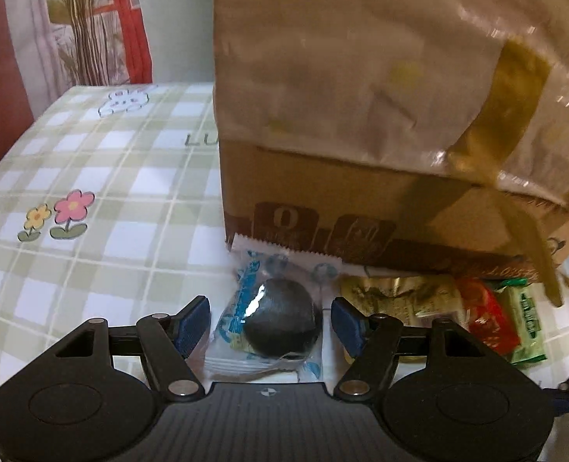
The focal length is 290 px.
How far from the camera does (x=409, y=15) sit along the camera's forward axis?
0.223ft

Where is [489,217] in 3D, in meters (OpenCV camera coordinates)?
(0.118, -0.008, 0.136)

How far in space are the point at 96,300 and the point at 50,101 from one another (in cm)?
41.3

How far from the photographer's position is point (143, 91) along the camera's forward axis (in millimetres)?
327

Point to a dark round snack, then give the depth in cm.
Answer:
[274,324], 14.5 cm

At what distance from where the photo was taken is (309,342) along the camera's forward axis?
14.7 centimetres

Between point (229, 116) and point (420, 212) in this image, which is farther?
point (420, 212)

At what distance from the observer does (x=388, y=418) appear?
49 mm

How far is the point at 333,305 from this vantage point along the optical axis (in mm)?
134

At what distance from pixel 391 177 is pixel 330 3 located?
81 mm

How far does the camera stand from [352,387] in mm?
60

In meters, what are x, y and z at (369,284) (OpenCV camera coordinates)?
(0.056, 0.035, 0.182)

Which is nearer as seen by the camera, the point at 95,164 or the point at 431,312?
the point at 431,312

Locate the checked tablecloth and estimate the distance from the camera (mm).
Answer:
(99, 188), 211 mm

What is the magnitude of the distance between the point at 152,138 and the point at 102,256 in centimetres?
13.9

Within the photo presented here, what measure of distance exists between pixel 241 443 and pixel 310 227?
0.127 m

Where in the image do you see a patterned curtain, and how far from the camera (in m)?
(80, 25), 0.320 m

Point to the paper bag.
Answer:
(371, 107)

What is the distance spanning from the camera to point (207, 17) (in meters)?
0.847

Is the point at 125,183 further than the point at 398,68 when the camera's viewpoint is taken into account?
Yes

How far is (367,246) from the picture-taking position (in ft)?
0.562
